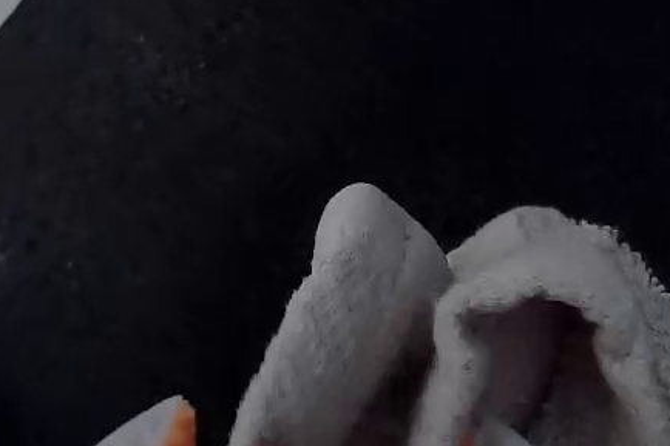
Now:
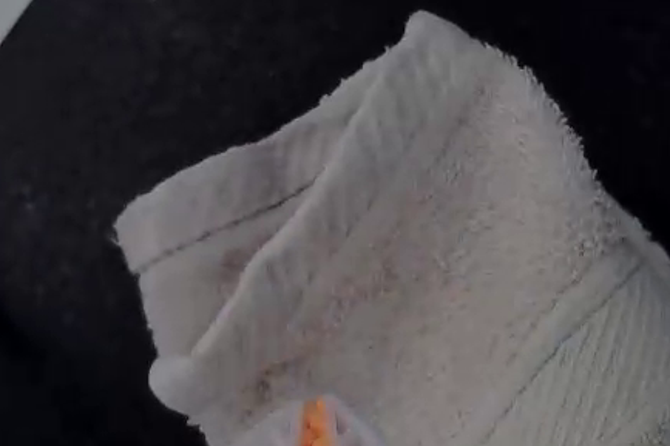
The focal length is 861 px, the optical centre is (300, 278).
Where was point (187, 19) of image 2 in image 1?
[177, 65]
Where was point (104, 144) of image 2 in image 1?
[81, 197]
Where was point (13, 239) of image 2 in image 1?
out of view
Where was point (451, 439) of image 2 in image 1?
out of view
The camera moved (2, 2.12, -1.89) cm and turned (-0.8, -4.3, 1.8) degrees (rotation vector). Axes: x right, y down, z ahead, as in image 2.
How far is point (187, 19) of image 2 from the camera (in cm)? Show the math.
In image 1: (177, 65)
Lens distortion: too large to triangulate
Depth ≈ 32.2 cm
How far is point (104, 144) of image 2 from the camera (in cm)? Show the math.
In image 1: (81, 197)
Lens distortion: too large to triangulate
Depth ≈ 33.4 cm
